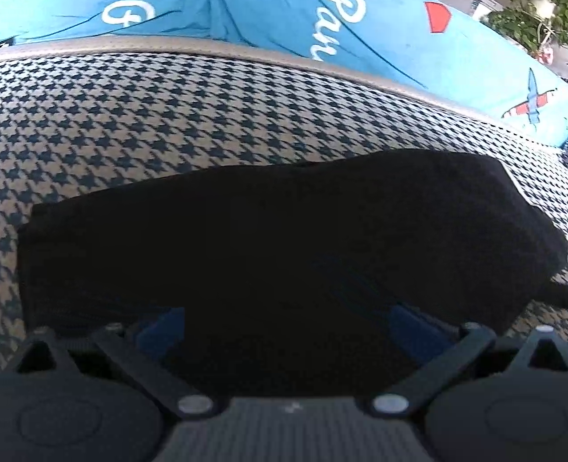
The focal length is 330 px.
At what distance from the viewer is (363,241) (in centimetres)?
23.6

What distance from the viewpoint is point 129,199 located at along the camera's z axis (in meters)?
0.203

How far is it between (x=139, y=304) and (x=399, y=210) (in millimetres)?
212

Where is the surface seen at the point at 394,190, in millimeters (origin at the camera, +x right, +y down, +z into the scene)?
(96, -35, 277)

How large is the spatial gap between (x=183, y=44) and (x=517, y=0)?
77.46 inches

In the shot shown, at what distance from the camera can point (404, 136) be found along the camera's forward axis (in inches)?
14.32

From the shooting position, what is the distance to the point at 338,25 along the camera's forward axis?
406 millimetres

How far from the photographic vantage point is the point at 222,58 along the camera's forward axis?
15.07 inches

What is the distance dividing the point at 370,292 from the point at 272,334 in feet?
0.241

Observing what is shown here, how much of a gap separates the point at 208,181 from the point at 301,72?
258mm

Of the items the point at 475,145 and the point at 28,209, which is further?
the point at 475,145

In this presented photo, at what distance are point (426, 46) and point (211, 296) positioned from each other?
0.502 meters

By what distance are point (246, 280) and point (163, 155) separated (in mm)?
130

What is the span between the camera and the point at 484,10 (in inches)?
50.60

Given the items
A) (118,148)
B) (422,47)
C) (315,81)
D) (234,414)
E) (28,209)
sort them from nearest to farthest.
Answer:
1. (234,414)
2. (28,209)
3. (118,148)
4. (315,81)
5. (422,47)

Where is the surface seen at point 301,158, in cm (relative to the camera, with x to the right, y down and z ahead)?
(1.5, -6.4, 29.0)

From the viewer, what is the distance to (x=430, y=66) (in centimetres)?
45.9

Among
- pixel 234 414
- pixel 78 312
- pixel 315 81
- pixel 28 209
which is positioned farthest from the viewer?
pixel 315 81

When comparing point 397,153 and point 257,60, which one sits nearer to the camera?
point 397,153

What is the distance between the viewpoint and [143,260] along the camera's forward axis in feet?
0.596

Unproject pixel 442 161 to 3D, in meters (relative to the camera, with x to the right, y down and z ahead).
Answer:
(0.163, -0.072, 0.311)

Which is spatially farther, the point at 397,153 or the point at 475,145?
the point at 475,145

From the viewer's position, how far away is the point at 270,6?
0.374 m
